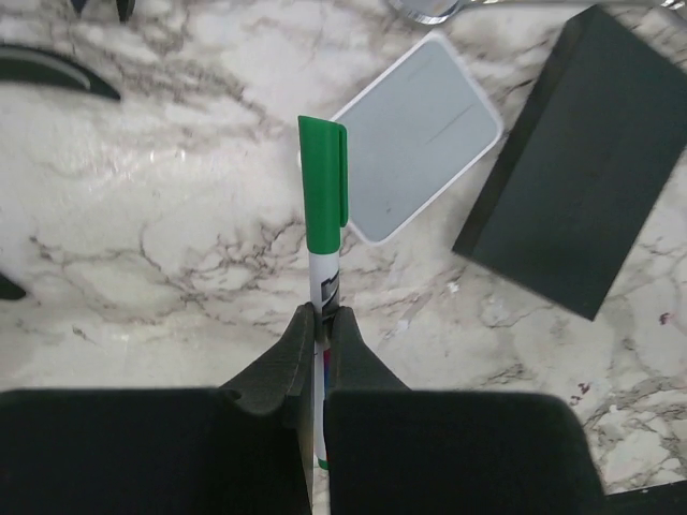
**What is the distance between the camera and the spot at 655,77, in cm? A rough figure will do. Return JSON.**
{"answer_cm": 24}

**I'd like the distance from the camera to the spot at 53,100. I need it in cm. A rough figure will do. Return JSON.**
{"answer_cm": 21}

**From the camera, how far is the spot at 300,231, in cm? A rough figure will do. Return JSON.**
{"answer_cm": 24}

**What is the distance between the camera and the spot at 305,182, in cm? A rough figure will do. Return JSON.**
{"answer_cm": 12}

**Which is farther from the spot the photo was taken from, the spot at 272,379 or the spot at 364,202? Return JSON.**
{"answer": "spot at 364,202"}

**In this picture, how far from the camera is the spot at 448,146, in cm? A rough figure will do. Return JSON.**
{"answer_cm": 23}

